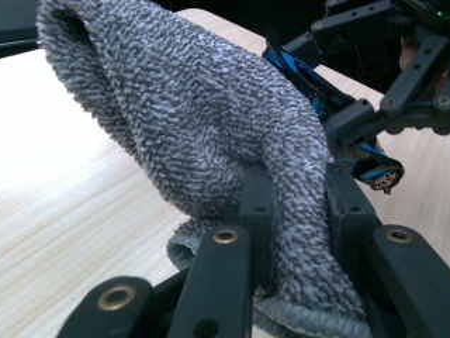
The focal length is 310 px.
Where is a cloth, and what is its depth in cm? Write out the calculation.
Pixel: (191, 120)
Edge pixels: (162, 195), (308, 103)
Size in pixels = √((308 − 162)² + (195 − 103)²) = 173 px
Physical size ≈ 6.1 cm
Depth = focal length × physical size ÷ size in pixels = 310 × 6.1 ÷ 173 = 10.9 cm
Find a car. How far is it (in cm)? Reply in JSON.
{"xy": [362, 159], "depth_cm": 19.7}
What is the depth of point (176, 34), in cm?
10.8
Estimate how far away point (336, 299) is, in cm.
7.4
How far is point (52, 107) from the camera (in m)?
0.303
